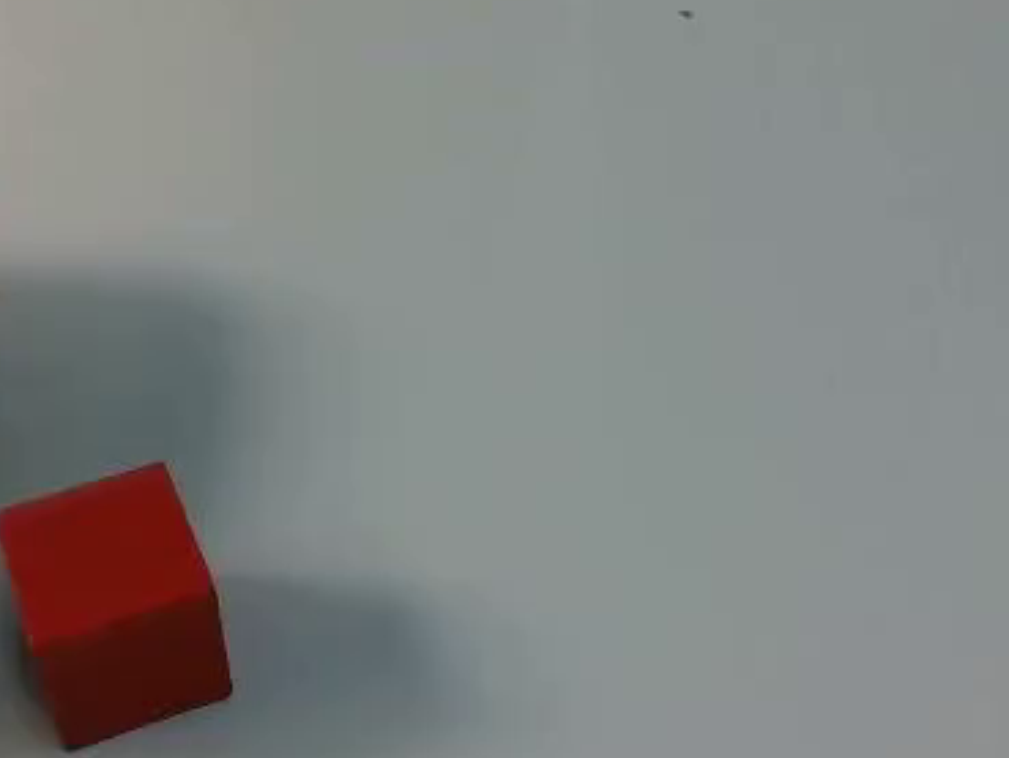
<question>What is the depth value of the cube (mm)? A rough figure will do.</question>
<answer>434 millimetres</answer>
<question>Please work out how wide the cube is. Answer in mm. A rough figure will do.</question>
<answer>49 millimetres</answer>
